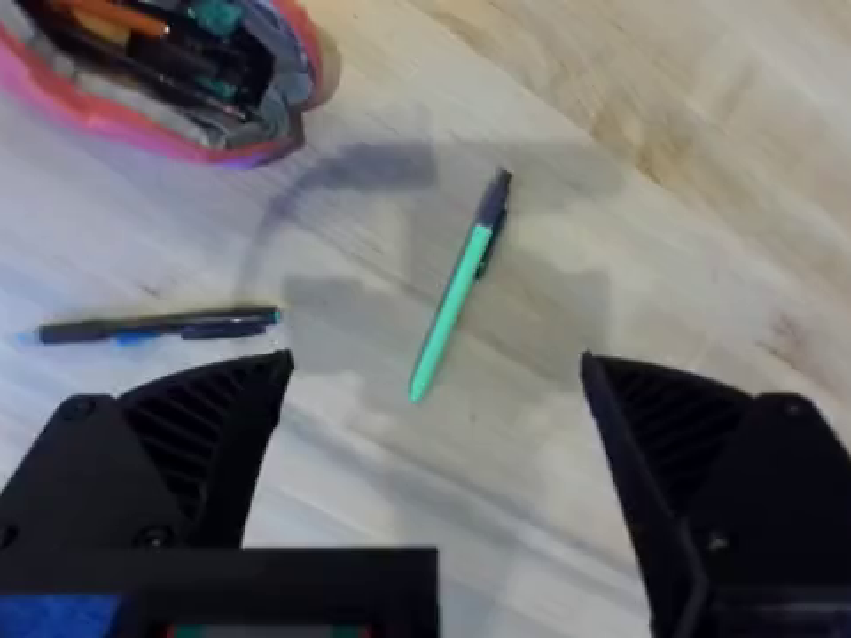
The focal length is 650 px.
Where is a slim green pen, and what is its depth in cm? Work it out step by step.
Pixel: (454, 293)
Endpoints: (415, 401), (509, 172)
Span in the image = √((509 − 415)² + (401 − 172)²) = 248 px
Real span ≈ 14.6 cm
Distance from the camera = focal length × real span / span in the image = 650 × 14.6 / 248 = 38.3 cm
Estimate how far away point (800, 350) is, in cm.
42.2
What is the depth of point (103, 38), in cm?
30.5
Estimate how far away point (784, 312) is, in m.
0.415
